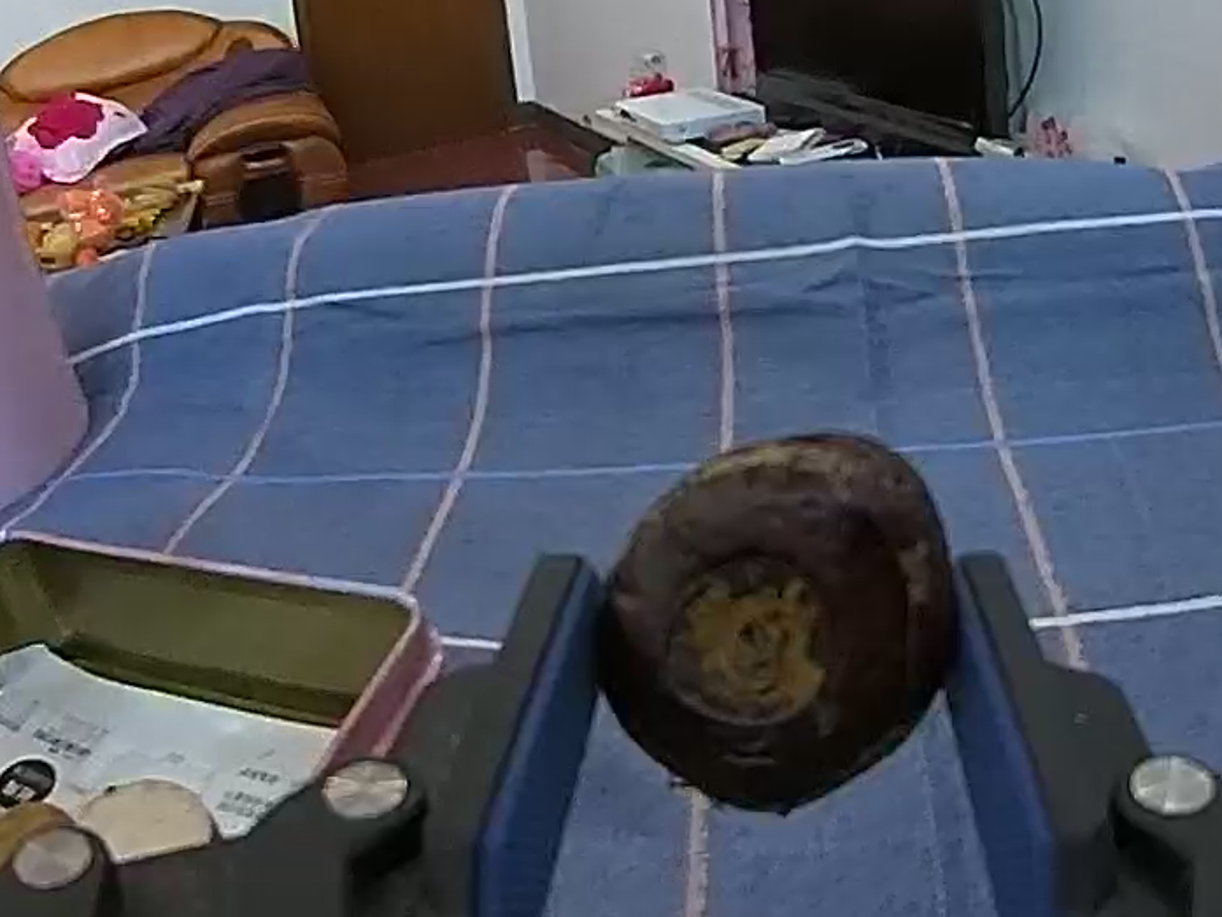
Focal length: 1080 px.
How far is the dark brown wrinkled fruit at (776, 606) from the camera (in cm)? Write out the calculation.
Real size ≈ 3.5 cm
Opposite edges: (678, 486), (892, 748)
Apparent size = √((892 - 678)² + (748 - 486)²) = 338 px
Distance from the camera = focal length · real size / apparent size = 1080 · 3.5 / 338 = 11.2 cm
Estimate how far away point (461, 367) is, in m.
0.387
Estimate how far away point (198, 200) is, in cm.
226.4
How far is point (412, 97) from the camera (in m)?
4.163
